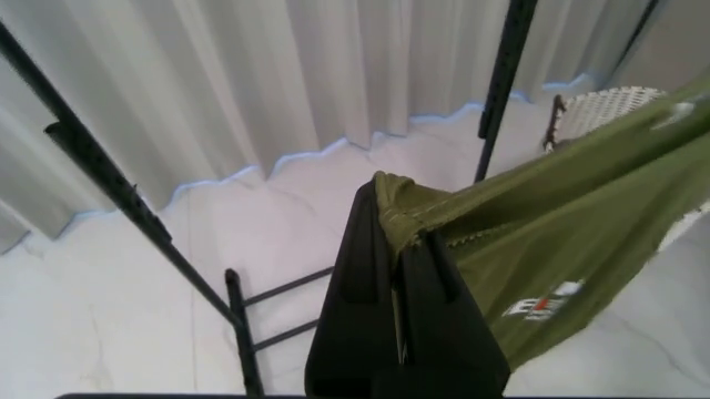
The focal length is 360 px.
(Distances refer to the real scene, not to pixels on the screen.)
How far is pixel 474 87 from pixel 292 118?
2.545ft

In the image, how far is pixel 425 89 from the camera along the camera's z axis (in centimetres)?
143.3

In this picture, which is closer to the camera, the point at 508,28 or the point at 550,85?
the point at 508,28

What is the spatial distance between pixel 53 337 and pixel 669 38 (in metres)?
2.22

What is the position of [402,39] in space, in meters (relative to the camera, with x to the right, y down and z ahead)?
(0.161, -0.539, 1.194)

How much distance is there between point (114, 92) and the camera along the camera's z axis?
3.513 ft

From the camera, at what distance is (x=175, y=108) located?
116.4 cm

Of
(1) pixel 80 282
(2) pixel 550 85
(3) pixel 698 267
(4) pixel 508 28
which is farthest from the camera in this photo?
(2) pixel 550 85

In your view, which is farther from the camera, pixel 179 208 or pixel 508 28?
pixel 179 208

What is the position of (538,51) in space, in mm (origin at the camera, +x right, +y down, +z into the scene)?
(739, -597, 1427)

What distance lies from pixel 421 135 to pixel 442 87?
209 millimetres

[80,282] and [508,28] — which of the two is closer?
[508,28]

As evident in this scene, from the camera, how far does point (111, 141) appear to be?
43.75 inches

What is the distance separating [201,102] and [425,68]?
81.7 cm

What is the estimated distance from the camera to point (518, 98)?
1.59 meters

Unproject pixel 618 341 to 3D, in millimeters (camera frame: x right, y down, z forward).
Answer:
(697, 375, 937)

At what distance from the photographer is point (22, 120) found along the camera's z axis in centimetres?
103.6

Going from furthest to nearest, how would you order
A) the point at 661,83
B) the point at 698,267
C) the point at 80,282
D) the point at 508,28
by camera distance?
the point at 661,83
the point at 80,282
the point at 698,267
the point at 508,28

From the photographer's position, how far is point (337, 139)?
1489mm

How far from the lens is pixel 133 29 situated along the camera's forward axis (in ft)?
3.18

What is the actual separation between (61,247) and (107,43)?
2.470 ft

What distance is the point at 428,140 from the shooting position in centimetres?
148.6

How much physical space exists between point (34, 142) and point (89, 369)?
0.71 metres
